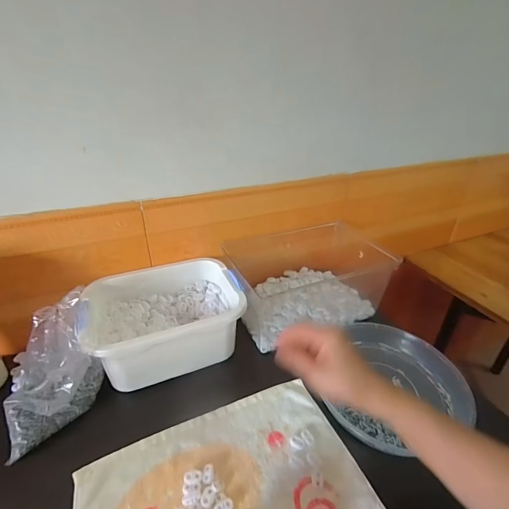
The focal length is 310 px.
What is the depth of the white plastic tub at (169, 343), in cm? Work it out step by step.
Edges: (83, 345), (243, 294)
Real size ≈ 30.1 cm
Size in pixels = sqrt((243 - 83)^2 + (345 - 294)^2) = 168 px
Depth = focal length * real size / size in pixels = 310 * 30.1 / 168 = 55.5 cm
